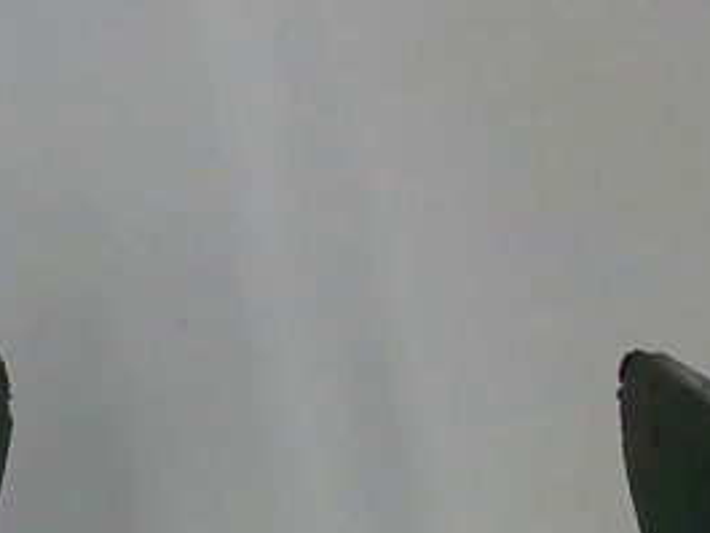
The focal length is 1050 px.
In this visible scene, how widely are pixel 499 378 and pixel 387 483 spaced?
52mm

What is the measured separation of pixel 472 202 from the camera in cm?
36.9

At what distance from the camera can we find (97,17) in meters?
0.37

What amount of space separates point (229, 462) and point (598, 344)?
131 millimetres

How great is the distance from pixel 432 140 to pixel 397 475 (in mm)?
118

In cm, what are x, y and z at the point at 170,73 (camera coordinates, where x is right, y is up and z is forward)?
(-6.6, 6.9, 37.1)

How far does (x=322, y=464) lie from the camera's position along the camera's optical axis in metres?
0.34

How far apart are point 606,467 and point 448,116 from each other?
0.437ft

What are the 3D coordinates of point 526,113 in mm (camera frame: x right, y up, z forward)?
(62, 55, 379)

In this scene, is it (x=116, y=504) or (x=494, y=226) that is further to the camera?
(x=494, y=226)

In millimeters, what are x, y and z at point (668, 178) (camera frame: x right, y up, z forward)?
(112, 32, 378)

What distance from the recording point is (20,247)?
351 mm

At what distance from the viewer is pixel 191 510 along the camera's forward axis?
1.102ft

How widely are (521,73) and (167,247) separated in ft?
0.47

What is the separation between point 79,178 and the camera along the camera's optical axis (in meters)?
0.36

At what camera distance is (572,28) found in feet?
1.28

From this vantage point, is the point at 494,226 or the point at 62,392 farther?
the point at 494,226

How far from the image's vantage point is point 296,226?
0.36 metres

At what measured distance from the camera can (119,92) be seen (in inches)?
14.47

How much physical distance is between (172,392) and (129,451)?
0.077ft
